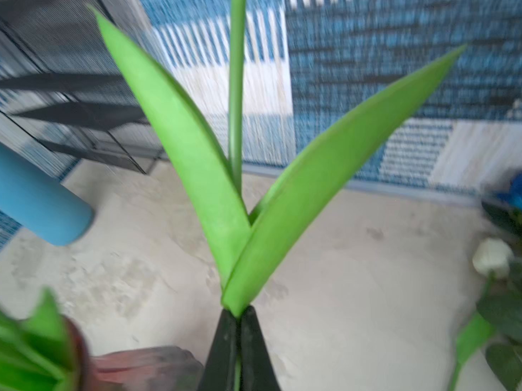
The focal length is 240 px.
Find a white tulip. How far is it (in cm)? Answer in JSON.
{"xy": [493, 255], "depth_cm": 27.4}
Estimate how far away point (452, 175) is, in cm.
35.8
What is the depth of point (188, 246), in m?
0.42
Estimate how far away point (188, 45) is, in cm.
37.7
